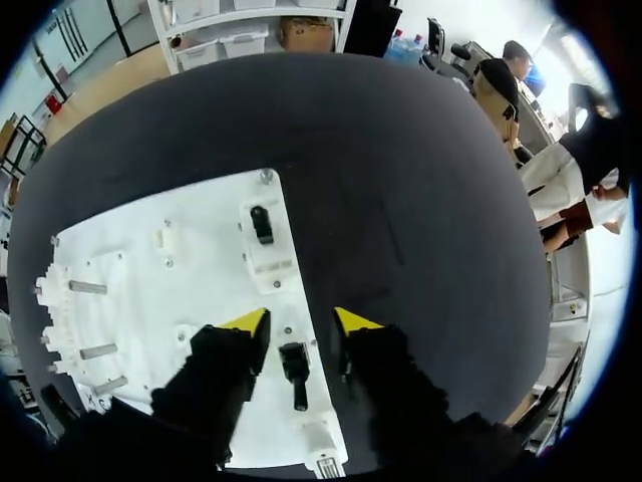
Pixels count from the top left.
Prompt: Kindly provide the distance between the point at (x=308, y=330) and the white socket block near (x=269, y=252). Measure in m. Format: JSON
Response: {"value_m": 0.060}

Prompt: Which is at less depth: the point at (x=309, y=111) or the white socket block near (x=269, y=252)? Format: JSON
Response: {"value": "white socket block near (x=269, y=252)"}

Prompt: How far does the point at (x=214, y=237) lie from the point of view of this shot (m)? Format: JSON
Response: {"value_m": 0.143}

Prompt: How do the point at (x=347, y=262) and the point at (x=308, y=330) compare, which is closer to the camera? Format: JSON
Response: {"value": "point at (x=308, y=330)"}

Prompt: Distance between the point at (x=347, y=262) and the point at (x=279, y=108) please
Measure in m. Format: JSON
Response: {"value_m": 0.167}

Prompt: Camera-to-point at (x=180, y=135) range (m)? Format: JSON
Response: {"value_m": 0.171}

Prompt: Let me know the depth of the point at (x=279, y=108). Measure in m. Format: JSON
Response: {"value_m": 0.192}

Prompt: If you measured straight from the point at (x=377, y=225) to the point at (x=180, y=135) with a ruler, what would you get (m)? Format: JSON
Response: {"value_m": 0.211}

